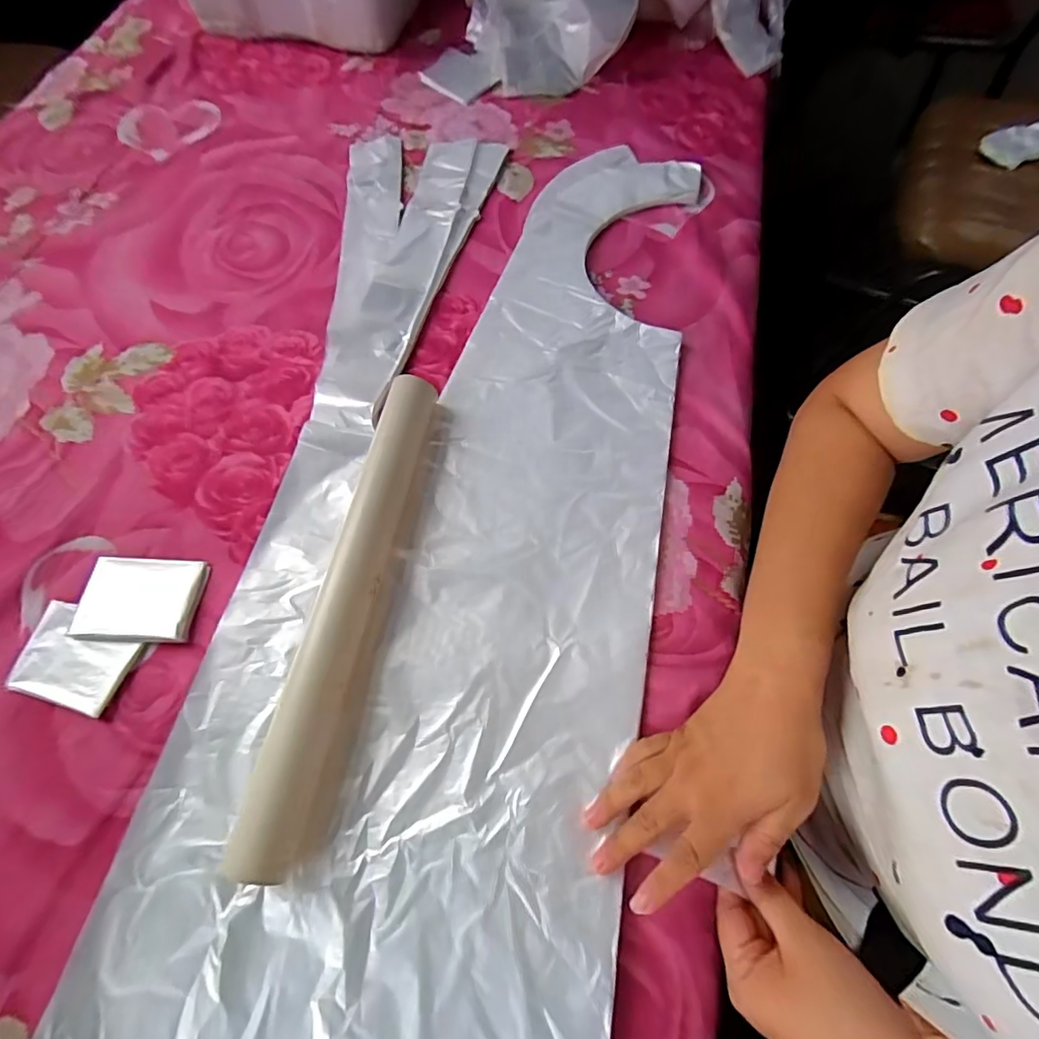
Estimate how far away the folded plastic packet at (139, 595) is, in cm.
39.7
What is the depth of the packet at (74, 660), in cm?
38.3
